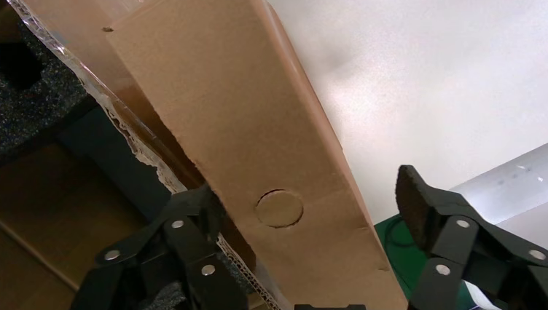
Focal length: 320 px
distance from camera to the point at [465, 23]:
25.0 centimetres
the point at [493, 264] z distance from camera:
9.8 centimetres
depth at the point at [538, 9]:
24.5 centimetres
camera-to-point at [396, 1] distance:
24.4 centimetres
nearer the camera, the point at [258, 74] or the point at [6, 123]:
The point at [258, 74]
